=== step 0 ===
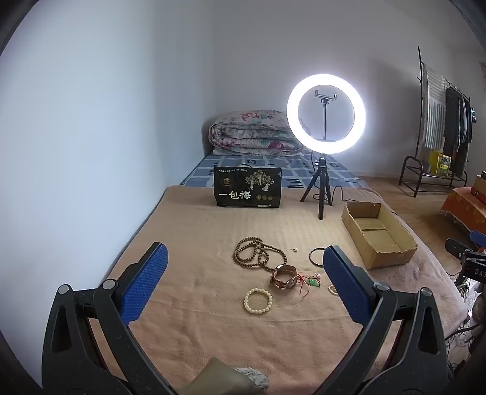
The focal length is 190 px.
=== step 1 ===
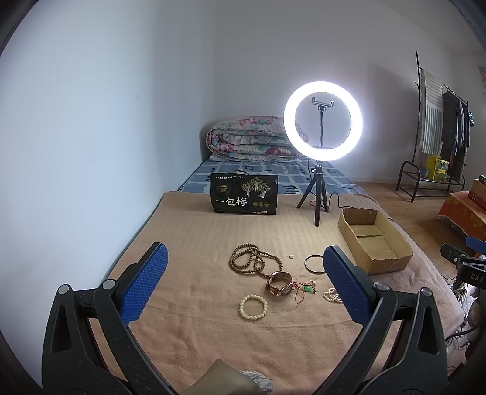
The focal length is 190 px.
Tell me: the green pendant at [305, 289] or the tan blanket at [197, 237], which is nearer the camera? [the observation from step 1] It looks like the green pendant is nearer.
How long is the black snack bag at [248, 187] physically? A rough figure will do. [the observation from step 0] 0.24 m end to end.
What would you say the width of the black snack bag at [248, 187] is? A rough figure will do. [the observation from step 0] Close to 0.14 m.
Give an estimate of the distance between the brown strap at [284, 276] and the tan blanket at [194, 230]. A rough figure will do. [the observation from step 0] About 0.30 m.
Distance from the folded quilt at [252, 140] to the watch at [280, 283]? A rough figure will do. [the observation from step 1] Estimated: 1.11 m.
